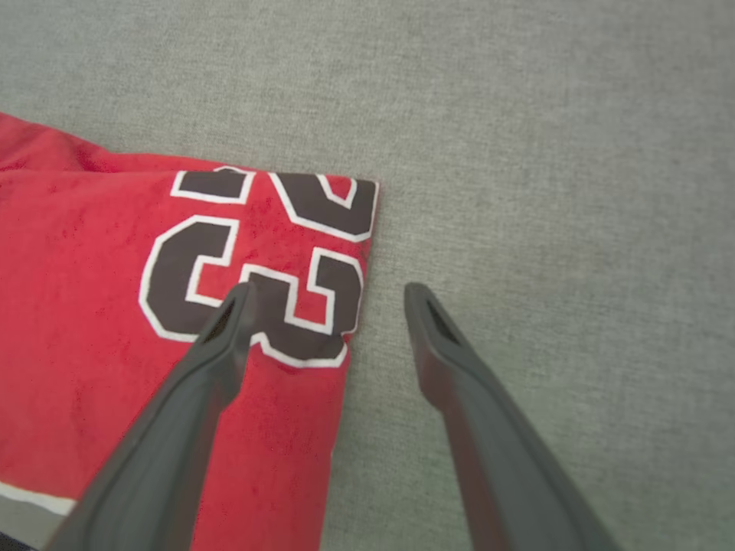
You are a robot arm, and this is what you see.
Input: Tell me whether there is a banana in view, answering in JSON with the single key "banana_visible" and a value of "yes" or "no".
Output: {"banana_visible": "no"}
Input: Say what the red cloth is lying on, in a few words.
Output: a plain grey surface
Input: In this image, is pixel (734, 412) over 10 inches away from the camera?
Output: No
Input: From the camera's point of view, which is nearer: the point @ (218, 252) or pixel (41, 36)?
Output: point @ (218, 252)
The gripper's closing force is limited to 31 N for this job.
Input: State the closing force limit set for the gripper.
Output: The gripper's closing force limit is 31 N.
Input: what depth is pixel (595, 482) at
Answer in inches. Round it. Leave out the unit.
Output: 6
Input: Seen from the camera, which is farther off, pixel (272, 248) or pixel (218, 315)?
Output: pixel (272, 248)
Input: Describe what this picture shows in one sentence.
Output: A folded red cloth with dark, white-edged markings lies on a grey surface, with two grey gripper fingers reaching in from the bottom.
